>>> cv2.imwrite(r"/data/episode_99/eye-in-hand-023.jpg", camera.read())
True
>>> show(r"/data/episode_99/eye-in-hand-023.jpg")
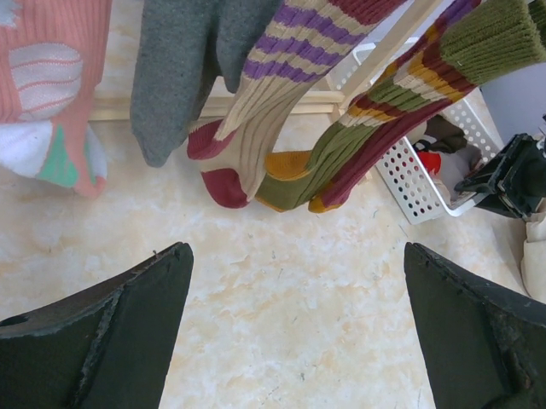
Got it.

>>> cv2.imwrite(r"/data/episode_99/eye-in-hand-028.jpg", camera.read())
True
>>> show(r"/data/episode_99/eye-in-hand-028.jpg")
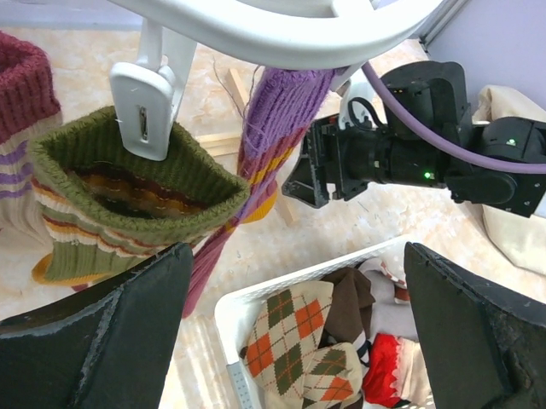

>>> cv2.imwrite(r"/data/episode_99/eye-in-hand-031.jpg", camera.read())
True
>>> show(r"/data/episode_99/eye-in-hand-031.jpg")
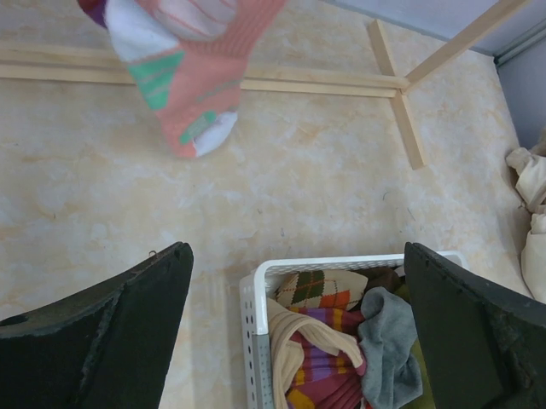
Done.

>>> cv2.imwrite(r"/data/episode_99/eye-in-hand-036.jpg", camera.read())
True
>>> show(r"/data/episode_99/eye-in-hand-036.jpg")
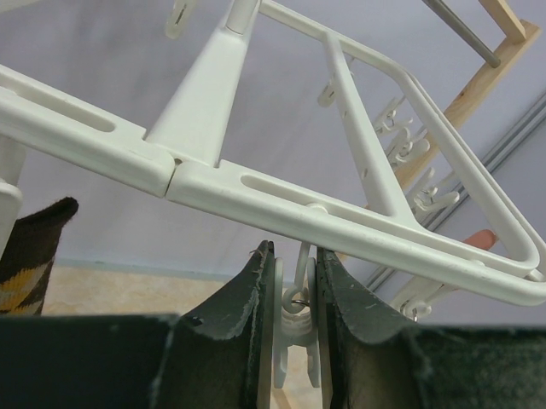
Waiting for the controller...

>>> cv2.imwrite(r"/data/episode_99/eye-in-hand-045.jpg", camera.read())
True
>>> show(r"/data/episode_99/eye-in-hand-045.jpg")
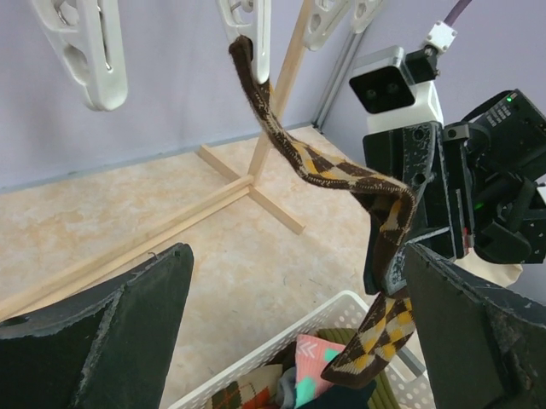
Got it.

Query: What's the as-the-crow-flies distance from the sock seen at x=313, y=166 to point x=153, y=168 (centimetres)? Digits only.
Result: 56
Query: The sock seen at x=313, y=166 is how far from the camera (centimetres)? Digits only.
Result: 19
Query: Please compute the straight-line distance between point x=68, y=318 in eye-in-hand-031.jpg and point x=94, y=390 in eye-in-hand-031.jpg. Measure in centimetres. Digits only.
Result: 2
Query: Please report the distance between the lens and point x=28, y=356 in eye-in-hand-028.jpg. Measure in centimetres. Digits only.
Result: 6
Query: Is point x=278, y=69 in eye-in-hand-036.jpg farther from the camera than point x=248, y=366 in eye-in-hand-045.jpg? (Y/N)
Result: Y
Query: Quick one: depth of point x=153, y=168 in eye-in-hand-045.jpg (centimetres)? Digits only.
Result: 70
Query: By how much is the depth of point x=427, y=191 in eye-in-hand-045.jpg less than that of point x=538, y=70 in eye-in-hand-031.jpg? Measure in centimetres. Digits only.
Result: 53
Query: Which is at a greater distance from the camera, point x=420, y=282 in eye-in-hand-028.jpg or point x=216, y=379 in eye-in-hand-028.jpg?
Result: point x=216, y=379 in eye-in-hand-028.jpg
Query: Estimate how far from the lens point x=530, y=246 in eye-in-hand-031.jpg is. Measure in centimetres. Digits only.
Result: 60
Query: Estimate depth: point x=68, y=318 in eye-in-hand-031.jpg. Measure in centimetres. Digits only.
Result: 8
